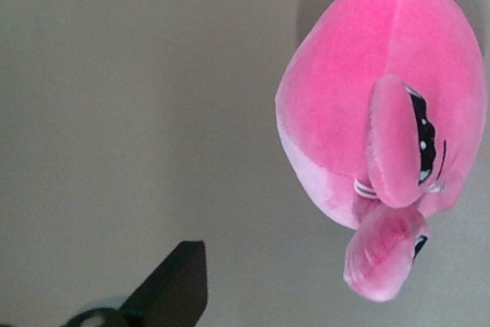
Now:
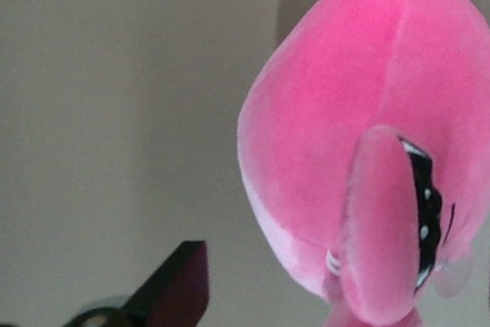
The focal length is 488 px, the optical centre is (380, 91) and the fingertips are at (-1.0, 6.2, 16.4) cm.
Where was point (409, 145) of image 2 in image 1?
[409, 89]
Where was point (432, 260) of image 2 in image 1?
[430, 168]
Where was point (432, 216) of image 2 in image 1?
[428, 136]
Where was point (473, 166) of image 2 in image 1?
[457, 112]
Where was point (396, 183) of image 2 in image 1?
[402, 107]
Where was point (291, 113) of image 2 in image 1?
[320, 83]
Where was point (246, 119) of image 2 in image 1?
[283, 94]
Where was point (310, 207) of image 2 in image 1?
[339, 147]
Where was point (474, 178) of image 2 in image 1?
[459, 122]
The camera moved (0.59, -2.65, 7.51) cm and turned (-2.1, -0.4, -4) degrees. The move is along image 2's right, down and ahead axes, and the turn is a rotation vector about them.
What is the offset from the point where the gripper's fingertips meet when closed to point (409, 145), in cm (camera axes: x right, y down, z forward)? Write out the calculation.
Same point in image 1: (409, 89)
Lens distortion: small
Without the rotation = (409, 89) rotated by (2.1, 0.4, 4) degrees = (413, 73)
Parallax in y = 73 - 145 = -72 px
Pixels from centre = 73 - 91 = -18 px
Depth = (focal length · move down - pixels from centre · move ahead) / parallax = (488 · (-2.65) - (-18) · 7.51) / (-72) = (-1293.2 - (-135.18)) / (-72) = -1158.02 / (-72) = 16.1 cm
Right of the camera = (x - centre x) · depth / focal length = (409 - 380) · 16.1 / 488 = 1.0 cm
Down from the camera = (y - centre y) · depth / focal length = (145 - 91) · 16.1 / 488 = 1.8 cm
Offset = (right, down, depth) - fingertips = (1.0, 1.8, 16.1) - (-1.0, 6.2, 16.4) = (2.0, -4.4, -0.3) cm
Between the fingers? no
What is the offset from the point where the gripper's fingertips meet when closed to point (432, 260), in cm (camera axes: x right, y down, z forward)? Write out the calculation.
Same point in image 1: (430, 168)
Lens distortion: small
Without the rotation = (430, 168) rotated by (2.1, 0.4, 4) degrees = (428, 153)
Parallax in y = 153 - 260 = -107 px
Pixels from centre = 153 - 91 = 62 px
Depth = (focal length · move down - pixels from centre · move ahead) / parallax = (488 · (-2.65) - 62 · 7.51) / (-107) = (-1293.2 - 465.62) / (-107) = -1758.82 / (-107) = 16.4 cm
Right of the camera = (x - centre x) · depth / focal length = (432 - 380) · 16.4 / 488 = 1.7 cm
Down from the camera = (y - centre y) · depth / focal length = (260 - 91) · 16.4 / 488 = 5.7 cm
Offset = (right, down, depth) - fingertips = (1.7, 5.7, 16.4) - (-1.0, 6.2, 16.4) = (2.7, -0.5, 0.0) cm
Between the fingers? maybe
